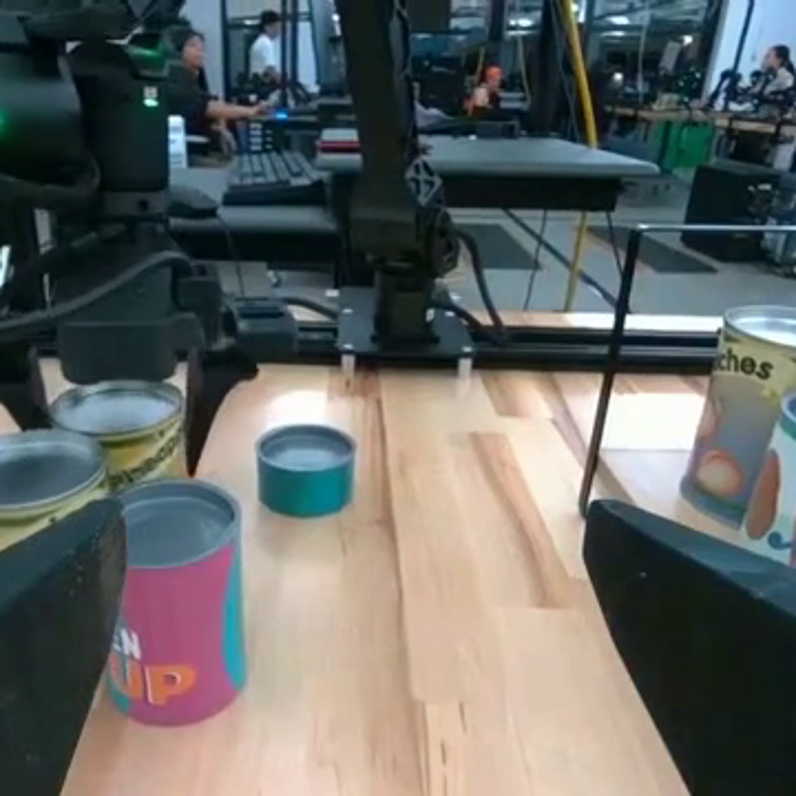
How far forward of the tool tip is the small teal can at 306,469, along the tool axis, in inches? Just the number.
11.8

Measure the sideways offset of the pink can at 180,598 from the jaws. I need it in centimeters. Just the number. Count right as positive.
-5.6

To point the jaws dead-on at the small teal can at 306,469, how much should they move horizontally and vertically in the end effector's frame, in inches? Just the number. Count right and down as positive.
-0.2, 5.3

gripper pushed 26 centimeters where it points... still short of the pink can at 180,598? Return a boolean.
False

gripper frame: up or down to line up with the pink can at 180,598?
down

